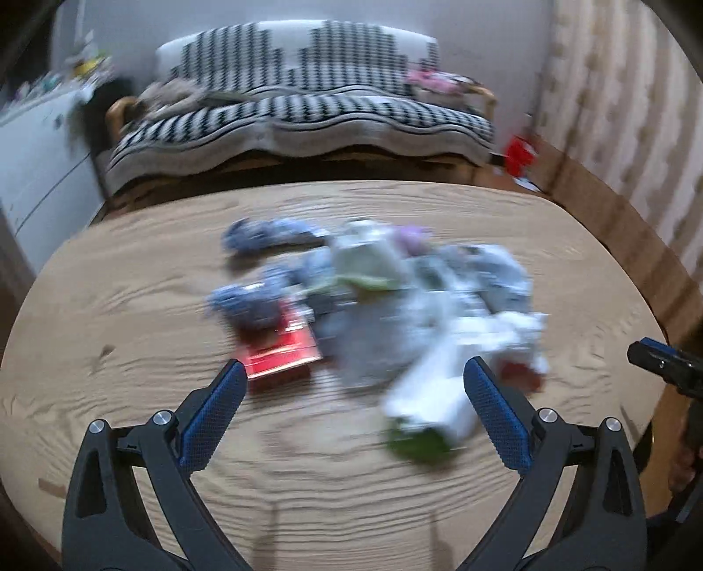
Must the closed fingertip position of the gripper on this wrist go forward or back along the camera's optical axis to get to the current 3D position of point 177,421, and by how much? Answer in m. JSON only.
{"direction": "back", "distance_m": 0.068}

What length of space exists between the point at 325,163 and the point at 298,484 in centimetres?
97.6

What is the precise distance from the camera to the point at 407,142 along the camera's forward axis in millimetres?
921

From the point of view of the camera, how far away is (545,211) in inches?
18.36

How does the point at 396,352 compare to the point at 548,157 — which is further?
the point at 548,157

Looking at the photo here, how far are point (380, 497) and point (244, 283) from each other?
227mm

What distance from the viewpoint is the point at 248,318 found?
18.5 cm

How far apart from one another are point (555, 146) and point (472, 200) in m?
2.004

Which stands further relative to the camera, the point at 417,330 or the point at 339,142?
the point at 339,142

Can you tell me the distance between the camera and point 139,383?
0.169 metres

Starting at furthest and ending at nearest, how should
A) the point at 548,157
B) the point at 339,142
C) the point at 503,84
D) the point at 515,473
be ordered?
the point at 548,157 > the point at 503,84 > the point at 339,142 > the point at 515,473

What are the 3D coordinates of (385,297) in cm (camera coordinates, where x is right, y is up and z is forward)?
(2.5, -0.9, 20.2)

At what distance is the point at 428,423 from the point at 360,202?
0.316 metres

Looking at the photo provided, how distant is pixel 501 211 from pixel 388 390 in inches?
15.38

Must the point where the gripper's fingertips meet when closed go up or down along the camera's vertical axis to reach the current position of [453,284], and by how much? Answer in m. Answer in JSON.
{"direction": "up", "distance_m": 0.034}

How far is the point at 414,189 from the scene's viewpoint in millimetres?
433

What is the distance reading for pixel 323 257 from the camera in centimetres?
25.3

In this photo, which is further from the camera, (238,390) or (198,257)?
(198,257)

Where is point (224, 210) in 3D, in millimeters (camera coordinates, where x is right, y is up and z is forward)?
(-186, 107, 349)

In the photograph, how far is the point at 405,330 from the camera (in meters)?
0.196

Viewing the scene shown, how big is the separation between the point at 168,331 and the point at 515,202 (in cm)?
60.9

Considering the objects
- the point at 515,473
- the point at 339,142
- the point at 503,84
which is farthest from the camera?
the point at 503,84

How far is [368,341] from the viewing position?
189mm

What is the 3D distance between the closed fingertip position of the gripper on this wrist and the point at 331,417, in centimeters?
8.0

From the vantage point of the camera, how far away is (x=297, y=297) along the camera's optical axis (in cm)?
21.1

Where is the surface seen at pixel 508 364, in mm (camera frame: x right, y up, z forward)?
(120, -62, 178)

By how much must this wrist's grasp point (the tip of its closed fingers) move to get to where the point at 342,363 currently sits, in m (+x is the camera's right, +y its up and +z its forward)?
(-0.008, -0.023, 0.064)
